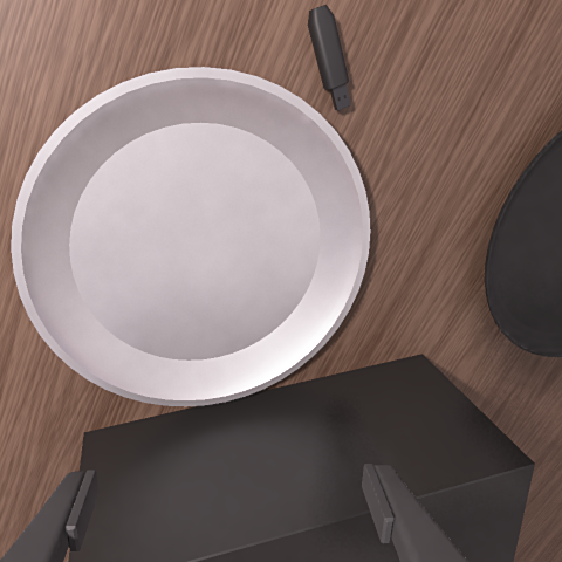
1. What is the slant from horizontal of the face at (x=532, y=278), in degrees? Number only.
0
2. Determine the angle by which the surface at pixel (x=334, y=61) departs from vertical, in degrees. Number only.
89
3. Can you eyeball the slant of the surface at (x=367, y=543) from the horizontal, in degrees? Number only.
0
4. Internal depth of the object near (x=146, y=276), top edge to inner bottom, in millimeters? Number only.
13
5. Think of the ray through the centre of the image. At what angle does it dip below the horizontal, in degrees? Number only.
60
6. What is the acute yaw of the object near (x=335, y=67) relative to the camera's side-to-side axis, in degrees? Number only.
72
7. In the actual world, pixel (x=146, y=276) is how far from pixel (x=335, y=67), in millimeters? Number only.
156
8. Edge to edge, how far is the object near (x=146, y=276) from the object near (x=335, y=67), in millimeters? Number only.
13
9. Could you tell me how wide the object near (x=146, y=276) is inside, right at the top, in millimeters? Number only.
194
